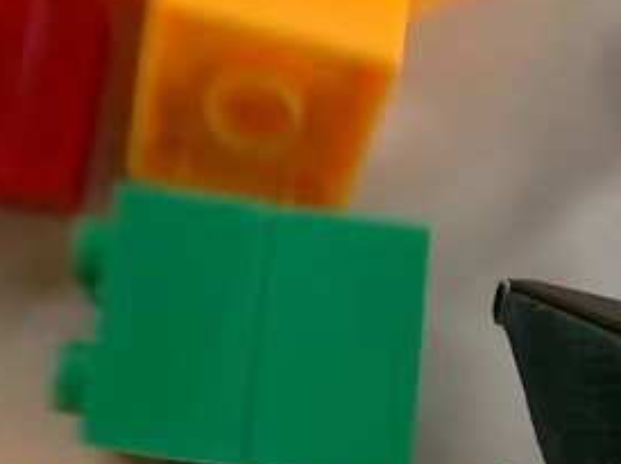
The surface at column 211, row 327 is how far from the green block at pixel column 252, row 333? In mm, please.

The distance separating the green block at pixel column 252, row 333 and the surface at column 211, row 327 is roughly 5 millimetres.

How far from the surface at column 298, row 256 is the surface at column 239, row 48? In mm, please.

Taking depth into account, the surface at column 239, row 48 and the surface at column 298, row 256 are 26 millimetres apart.

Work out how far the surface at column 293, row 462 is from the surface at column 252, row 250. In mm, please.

From the surface at column 293, row 462 to the surface at column 252, row 250 it is 24 millimetres.

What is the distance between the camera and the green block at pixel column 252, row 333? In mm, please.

Looking through the camera, the green block at pixel column 252, row 333 is about 102 millimetres away.

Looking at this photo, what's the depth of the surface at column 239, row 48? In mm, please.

The camera depth at the surface at column 239, row 48 is 109 millimetres.

